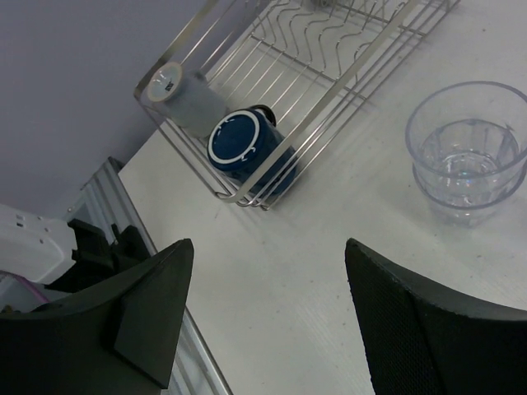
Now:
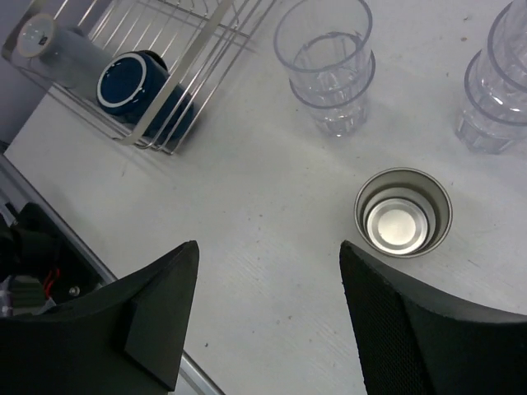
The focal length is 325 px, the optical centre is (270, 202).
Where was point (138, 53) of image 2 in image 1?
[253, 110]
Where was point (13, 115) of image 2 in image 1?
[132, 140]
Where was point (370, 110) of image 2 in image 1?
[502, 202]
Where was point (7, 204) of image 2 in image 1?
[113, 225]
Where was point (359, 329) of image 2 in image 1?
on the gripper
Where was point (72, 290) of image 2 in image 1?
hidden
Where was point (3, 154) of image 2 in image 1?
[118, 174]
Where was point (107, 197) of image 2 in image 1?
[198, 236]
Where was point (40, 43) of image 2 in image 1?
[166, 88]
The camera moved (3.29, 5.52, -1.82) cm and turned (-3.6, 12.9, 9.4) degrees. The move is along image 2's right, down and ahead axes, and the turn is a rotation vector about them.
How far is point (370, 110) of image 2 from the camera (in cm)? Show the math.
Same point in image 1: (502, 202)
Lens distortion: small
Without the rotation = (502, 202) rotated by (3.6, -12.9, -9.4) degrees = (402, 155)
Disparity in y = 155 - 110 = 45 px
Pixels from centre = 155 - 202 = -47 px
Depth = (focal length · move down - pixels from centre · move ahead) / disparity = (325 · 5.52 - (-47) · (-1.82)) / 45 = (1794 - 85.54) / 45 = 1708.46 / 45 = 38.0 cm
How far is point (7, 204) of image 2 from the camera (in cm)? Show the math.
Same point in image 1: (113, 225)
Lens distortion: small
Without the rotation = (113, 225) rotated by (3.6, -12.9, -9.4) degrees = (17, 242)
Disparity in y = 242 - 204 = 38 px
Pixels from centre = 242 - 202 = 40 px
Depth = (focal length · move down - pixels from centre · move ahead) / disparity = (325 · 5.52 - 40 · (-1.82)) / 38 = (1794 - (-72.8)) / 38 = 1866.8 / 38 = 49.1 cm
